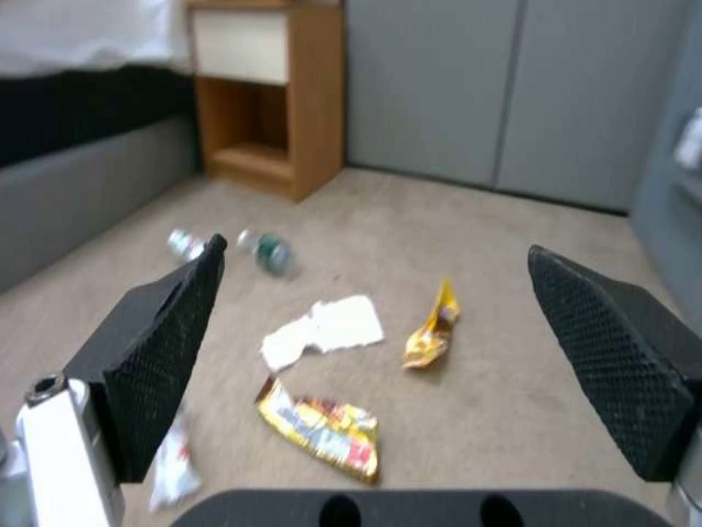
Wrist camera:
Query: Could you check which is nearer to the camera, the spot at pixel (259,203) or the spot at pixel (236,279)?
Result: The spot at pixel (236,279).
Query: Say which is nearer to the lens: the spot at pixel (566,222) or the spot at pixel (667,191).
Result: The spot at pixel (667,191).
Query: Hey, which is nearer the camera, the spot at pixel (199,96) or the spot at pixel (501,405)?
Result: The spot at pixel (501,405).
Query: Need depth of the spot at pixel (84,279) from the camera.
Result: 30.7 in.
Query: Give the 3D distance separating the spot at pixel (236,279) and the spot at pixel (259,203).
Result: 13.5 in.
